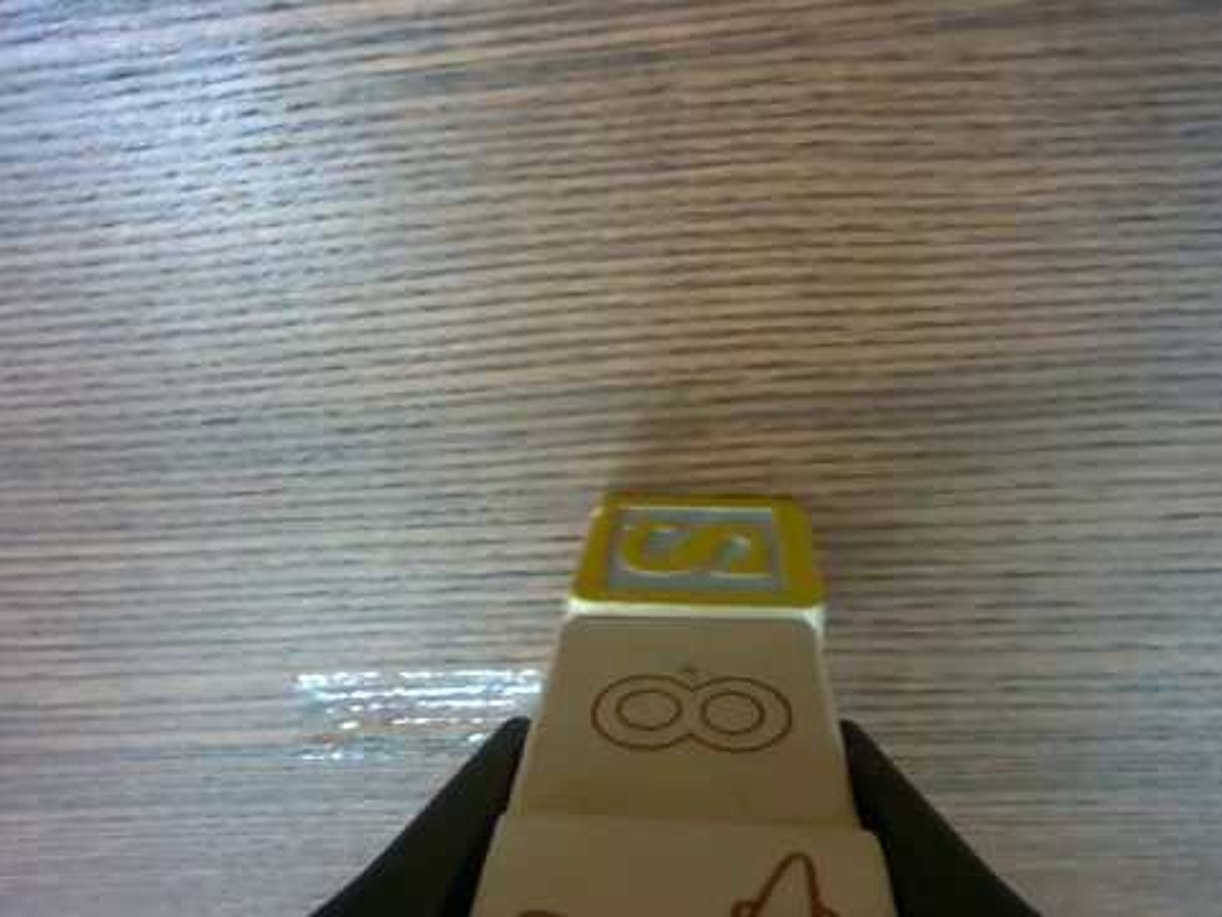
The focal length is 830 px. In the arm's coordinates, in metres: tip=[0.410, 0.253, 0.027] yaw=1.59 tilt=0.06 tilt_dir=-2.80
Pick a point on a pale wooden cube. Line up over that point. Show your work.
Pale wooden cube: at (574, 864)
Where the gripper would land: (687, 591)
Offset right in the picture: about -0.008 m
Offset up in the picture: about 0.014 m (measured parallel to the ground, though from here the point appears below the landing spot)
Picture right, in the arm's axes = (cos(yaw), sin(yaw)) = (cos(1.59), sin(1.59)) = (-0.019, 1.000)
Picture up, in the arm's axes = (-sin(yaw), cos(yaw)) = (-1.000, -0.019)
Move = offset right * picture right + offset up * picture up = -0.008 * (-0.019, 1.000) + 0.014 * (-1.000, -0.019) = (-0.014, -0.008) m
Target = tip + move = (0.410, 0.253) + (-0.014, -0.008) = (0.396, 0.245) m
Length of the move = sqrt((-0.014)^2 + (-0.008)^2) = 0.016 m
Lined up already (within 0.02 m)? 0.016 < 0.02, so yes
